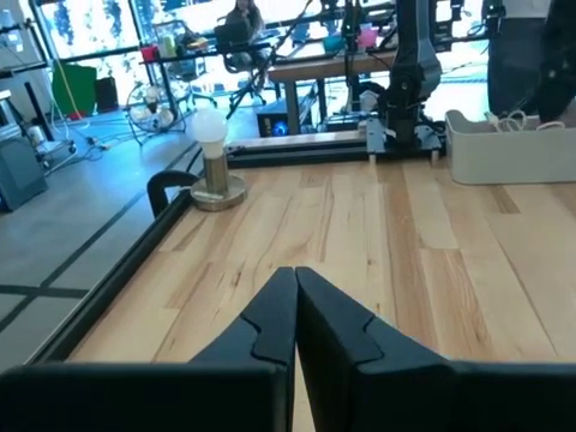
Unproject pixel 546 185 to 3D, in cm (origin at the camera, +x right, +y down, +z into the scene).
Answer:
(36.7, -4.3, 57.7)

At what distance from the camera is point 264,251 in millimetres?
515

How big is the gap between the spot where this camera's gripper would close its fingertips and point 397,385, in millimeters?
65

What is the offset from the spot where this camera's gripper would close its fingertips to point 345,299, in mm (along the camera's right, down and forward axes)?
(10, -2, -25)

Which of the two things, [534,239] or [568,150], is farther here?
[568,150]

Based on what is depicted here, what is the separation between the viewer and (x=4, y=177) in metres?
2.995

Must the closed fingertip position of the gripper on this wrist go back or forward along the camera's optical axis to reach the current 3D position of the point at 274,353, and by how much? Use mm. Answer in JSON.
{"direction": "back", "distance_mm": 49}

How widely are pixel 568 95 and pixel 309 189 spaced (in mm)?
402

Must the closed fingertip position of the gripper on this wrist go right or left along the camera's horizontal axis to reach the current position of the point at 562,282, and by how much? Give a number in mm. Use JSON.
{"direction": "right", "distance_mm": 267}

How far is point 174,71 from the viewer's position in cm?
425.3

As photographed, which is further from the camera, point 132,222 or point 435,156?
point 132,222

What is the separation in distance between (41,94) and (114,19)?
47.61 inches

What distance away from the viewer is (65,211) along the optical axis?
292.1 cm

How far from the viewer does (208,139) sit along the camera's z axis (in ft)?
1.974

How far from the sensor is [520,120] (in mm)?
656

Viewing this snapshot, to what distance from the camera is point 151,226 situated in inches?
22.85

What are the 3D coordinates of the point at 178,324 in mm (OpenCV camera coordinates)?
(-118, 117, 409)

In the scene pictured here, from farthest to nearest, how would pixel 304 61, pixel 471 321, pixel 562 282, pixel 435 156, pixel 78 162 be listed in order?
pixel 78 162 > pixel 304 61 > pixel 435 156 > pixel 562 282 > pixel 471 321

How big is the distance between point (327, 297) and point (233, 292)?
375 mm

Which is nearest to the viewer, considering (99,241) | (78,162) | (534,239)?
(534,239)

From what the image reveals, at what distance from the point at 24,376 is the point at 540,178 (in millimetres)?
667

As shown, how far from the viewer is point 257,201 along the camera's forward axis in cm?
65.2

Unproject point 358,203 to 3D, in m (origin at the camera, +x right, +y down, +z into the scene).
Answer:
(0.105, -0.019, 0.599)

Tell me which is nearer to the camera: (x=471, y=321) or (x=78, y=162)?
(x=471, y=321)

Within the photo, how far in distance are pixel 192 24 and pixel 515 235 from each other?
448.2cm

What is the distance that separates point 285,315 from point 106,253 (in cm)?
248.0

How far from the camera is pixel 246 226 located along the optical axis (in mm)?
581
